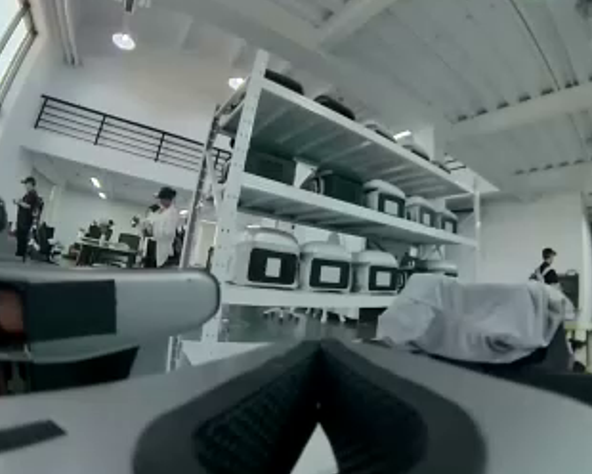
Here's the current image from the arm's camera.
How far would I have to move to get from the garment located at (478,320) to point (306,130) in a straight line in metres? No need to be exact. 1.3
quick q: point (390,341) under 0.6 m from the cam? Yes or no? yes
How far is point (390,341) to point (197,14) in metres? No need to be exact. 2.1
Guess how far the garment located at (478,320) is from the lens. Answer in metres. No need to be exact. 0.4
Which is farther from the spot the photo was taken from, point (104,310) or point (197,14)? point (197,14)
